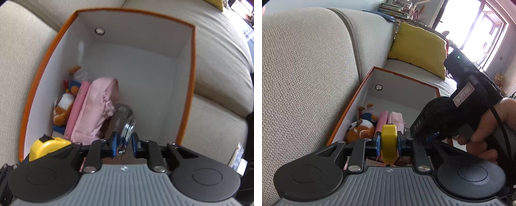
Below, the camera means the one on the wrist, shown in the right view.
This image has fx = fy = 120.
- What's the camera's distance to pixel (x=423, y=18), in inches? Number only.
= 60.6
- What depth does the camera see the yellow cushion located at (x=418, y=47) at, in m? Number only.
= 0.744
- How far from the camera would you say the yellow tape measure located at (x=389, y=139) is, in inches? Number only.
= 4.7
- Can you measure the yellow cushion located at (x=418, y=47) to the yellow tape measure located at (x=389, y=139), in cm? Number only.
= 81.4
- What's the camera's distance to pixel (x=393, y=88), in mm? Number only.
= 367
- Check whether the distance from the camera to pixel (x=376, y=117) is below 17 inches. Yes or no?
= yes
